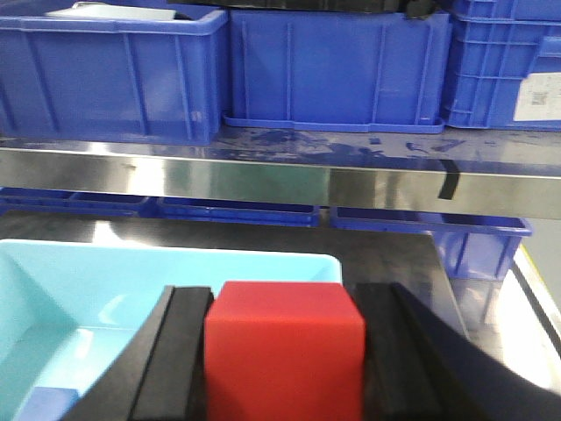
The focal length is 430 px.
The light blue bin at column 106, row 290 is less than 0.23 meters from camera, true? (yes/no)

No

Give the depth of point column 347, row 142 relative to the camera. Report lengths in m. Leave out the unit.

0.64

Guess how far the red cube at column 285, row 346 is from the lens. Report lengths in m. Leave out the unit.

0.09

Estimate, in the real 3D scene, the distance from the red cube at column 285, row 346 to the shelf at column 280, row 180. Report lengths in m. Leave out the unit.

0.47

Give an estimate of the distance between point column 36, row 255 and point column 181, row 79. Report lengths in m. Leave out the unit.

0.29

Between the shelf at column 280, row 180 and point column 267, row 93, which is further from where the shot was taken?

point column 267, row 93

